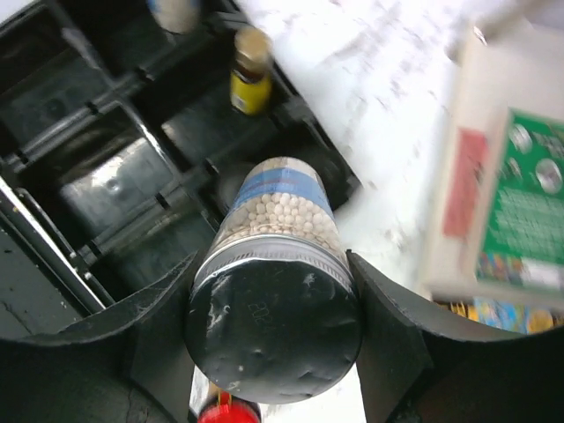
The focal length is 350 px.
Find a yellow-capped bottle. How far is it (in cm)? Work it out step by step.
Pixel: (251, 83)
Edges: (233, 70), (270, 70)
Size in pixels = 270 − 233 = 37 px
True size ≈ 3.6 cm
Depth = focal length × true size ÷ size in pixels = 350 × 3.6 ÷ 37 = 34.1 cm
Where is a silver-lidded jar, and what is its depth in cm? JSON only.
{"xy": [275, 328], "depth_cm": 10.4}
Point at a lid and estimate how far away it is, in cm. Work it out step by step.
Pixel: (251, 40)
Edges: (236, 48), (270, 48)
Size in pixels = 270 − 236 = 34 px
True size ≈ 3.0 cm
Depth = focal length × true size ÷ size in pixels = 350 × 3.0 ÷ 34 = 30.9 cm
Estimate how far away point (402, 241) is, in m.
0.480
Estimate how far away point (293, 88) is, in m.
0.423
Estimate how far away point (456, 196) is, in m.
0.409
